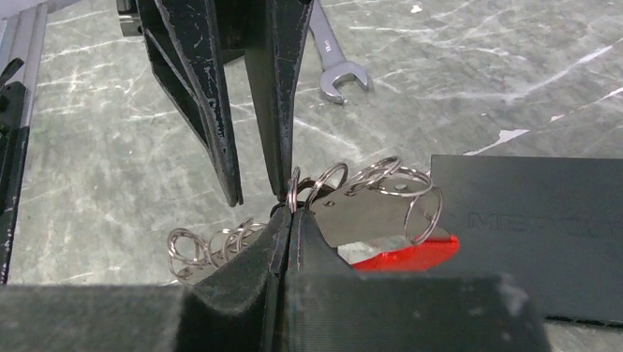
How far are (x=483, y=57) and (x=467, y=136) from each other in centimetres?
8.8

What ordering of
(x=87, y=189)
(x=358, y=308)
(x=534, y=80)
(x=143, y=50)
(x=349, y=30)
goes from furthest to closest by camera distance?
(x=143, y=50) → (x=349, y=30) → (x=87, y=189) → (x=534, y=80) → (x=358, y=308)

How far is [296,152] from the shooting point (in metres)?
0.34

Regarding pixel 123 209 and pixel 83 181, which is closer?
pixel 123 209

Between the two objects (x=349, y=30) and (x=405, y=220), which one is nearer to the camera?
(x=405, y=220)

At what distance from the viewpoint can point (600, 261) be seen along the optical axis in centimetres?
22.0

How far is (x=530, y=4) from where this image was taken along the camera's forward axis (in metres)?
0.38

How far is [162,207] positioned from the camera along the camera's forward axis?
342 mm

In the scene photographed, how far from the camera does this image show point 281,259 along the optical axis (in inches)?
3.74

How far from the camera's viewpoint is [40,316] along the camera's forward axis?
0.03 m

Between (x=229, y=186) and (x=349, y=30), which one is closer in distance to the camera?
(x=229, y=186)

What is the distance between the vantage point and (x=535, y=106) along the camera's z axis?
312 millimetres

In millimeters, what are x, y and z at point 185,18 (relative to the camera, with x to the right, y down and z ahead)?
(-41, -51, 129)

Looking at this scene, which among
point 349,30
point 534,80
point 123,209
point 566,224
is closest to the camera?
point 566,224

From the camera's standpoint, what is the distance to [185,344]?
0.04m

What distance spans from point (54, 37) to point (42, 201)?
29.1 centimetres

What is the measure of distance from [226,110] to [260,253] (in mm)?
66

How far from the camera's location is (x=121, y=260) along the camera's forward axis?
322 millimetres

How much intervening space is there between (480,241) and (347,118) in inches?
6.11

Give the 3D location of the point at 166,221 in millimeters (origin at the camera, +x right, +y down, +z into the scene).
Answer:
(-119, 37, 333)

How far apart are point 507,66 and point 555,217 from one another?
0.16 meters

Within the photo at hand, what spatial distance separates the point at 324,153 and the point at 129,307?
0.995ft

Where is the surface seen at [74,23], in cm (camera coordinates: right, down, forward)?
(-33.2, -21.3, 56.0)
